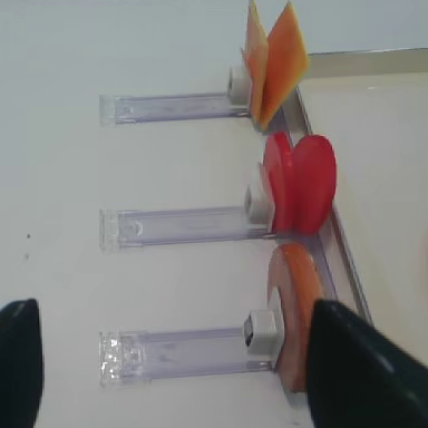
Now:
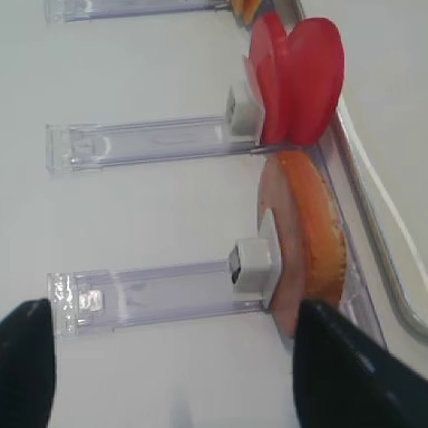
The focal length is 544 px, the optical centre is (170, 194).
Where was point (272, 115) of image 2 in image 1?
[280, 210]
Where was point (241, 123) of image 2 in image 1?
[256, 214]
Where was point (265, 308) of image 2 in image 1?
[273, 368]
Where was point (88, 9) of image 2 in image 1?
[133, 115]
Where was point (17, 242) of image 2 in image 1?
[74, 305]
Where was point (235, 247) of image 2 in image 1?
[249, 317]
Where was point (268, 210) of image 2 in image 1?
[275, 288]
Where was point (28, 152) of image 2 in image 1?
[84, 231]
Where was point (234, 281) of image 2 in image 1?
[248, 344]
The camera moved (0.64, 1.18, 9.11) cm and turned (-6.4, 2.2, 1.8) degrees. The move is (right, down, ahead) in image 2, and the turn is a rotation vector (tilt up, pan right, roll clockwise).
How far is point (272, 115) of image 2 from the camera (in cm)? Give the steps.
In image 1: (280, 210)
Lens distortion: small
With the camera's turn undone = (280, 210) rotated by (6.4, -2.2, -1.8) degrees = (258, 146)
Shift in y = 146 - 115 = 31 px
Pixels from centre = 146 - 194 = -48 px
Depth = (focal length · move down - pixels from centre · move ahead) / shift = (544 · 1.18 - (-48) · 9.11) / 31 = (641.92 - (-437.28)) / 31 = 1079.2 / 31 = 34.8 cm
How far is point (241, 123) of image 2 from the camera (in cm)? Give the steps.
In image 1: (256, 214)
Lens distortion: small
With the camera's turn undone = (256, 214) rotated by (6.4, -2.2, -1.8) degrees = (234, 151)
Shift in y = 151 - 123 = 28 px
Pixels from centre = 151 - 194 = -43 px
Depth = (focal length · move down - pixels from centre · move ahead) / shift = (544 · 1.18 - (-43) · 9.11) / 28 = (641.92 - (-391.73)) / 28 = 1033.65 / 28 = 36.9 cm
